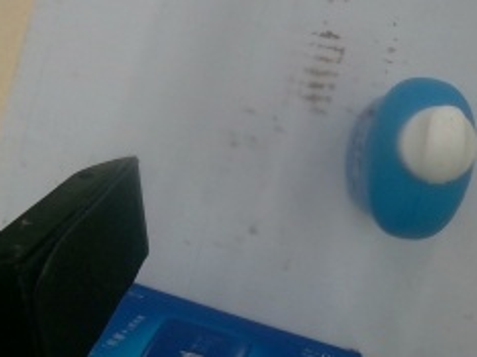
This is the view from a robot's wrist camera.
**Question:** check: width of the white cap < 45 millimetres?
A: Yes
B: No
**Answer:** A

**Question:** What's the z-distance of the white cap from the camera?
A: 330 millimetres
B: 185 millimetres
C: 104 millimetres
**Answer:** B

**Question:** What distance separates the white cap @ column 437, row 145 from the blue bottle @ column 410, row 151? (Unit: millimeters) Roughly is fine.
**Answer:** 12 millimetres

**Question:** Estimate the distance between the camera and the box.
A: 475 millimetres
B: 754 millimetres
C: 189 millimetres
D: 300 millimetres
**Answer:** D

